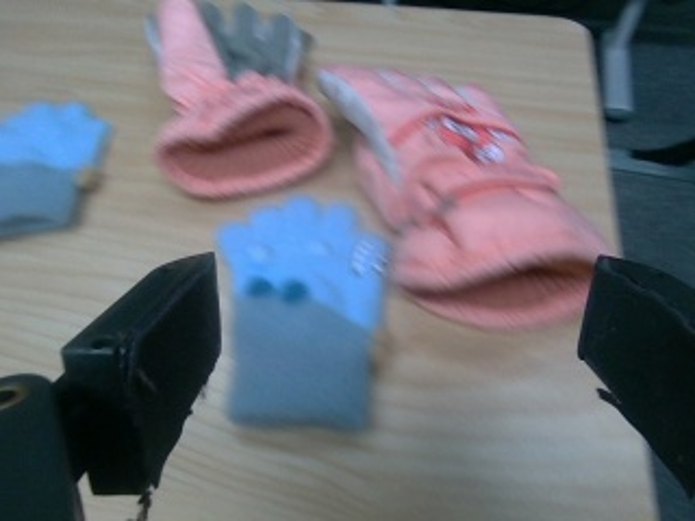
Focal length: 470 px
Find the real distance, not the image one, between the surface at (98,46) and the surface at (485,53). No need to be exact.
It comes to 334 millimetres.

Give the depth of the surface at (98,46) relative to the camera. No need to be exact.
Maybe 416 millimetres.

Is the surface at (235,450) more than 100 millimetres from where the picture was taken?
Yes

farther from camera: the surface at (596,354) or the surface at (120,31)?
The surface at (120,31), it's more distant.

How far off is the surface at (98,170) from whoever took this picture? No need to be exact.
Looks like 305 millimetres.

the camera and the surface at (641,400) less than 40 millimetres apart?
No

Tell me if the surface at (485,53) is nearer to the camera than 190 millimetres.
No

